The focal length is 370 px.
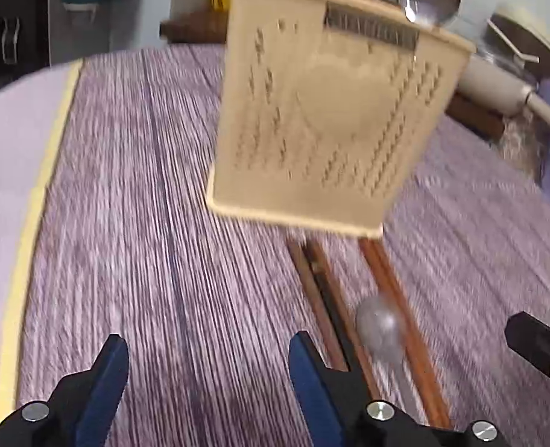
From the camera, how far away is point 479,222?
1.094ft

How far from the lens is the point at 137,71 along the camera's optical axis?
0.421 meters

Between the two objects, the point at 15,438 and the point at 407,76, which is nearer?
the point at 15,438

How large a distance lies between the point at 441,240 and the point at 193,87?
313 mm

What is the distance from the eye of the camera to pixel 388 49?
6.87 inches

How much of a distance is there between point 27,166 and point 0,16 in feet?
1.846

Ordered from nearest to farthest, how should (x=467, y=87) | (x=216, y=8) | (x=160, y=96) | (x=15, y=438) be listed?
(x=15, y=438)
(x=160, y=96)
(x=467, y=87)
(x=216, y=8)

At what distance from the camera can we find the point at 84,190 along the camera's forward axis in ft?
0.774

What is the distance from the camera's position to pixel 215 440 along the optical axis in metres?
0.140

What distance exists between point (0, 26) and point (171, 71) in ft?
1.577

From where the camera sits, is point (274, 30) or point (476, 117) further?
point (476, 117)

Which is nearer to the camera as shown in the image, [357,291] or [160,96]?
[357,291]

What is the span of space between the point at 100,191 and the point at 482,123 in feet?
2.534

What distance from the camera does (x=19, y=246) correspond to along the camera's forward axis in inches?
7.30

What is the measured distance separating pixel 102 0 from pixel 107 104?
16.15 inches

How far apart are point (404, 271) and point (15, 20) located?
0.772 m

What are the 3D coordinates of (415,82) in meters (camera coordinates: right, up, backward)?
(0.081, 0.078, -0.187)

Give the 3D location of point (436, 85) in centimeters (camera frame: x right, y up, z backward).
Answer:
(9.6, 7.9, -18.8)

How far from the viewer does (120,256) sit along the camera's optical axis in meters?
0.201

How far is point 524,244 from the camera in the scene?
1.091ft

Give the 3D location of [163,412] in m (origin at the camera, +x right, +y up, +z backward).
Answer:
(-0.047, -0.084, -0.143)

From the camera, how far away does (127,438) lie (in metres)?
0.128

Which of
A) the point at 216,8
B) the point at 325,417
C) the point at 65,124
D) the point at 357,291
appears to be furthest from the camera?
the point at 216,8
